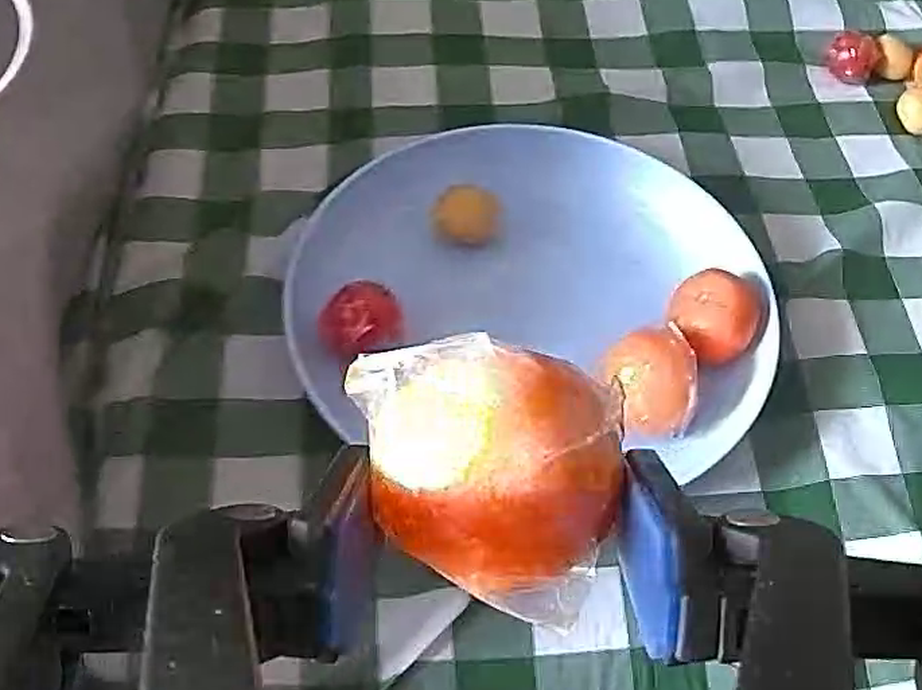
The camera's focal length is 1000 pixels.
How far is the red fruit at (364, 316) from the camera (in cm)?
38.8
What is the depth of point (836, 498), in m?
0.36
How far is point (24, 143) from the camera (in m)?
0.32
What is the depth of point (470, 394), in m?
0.13
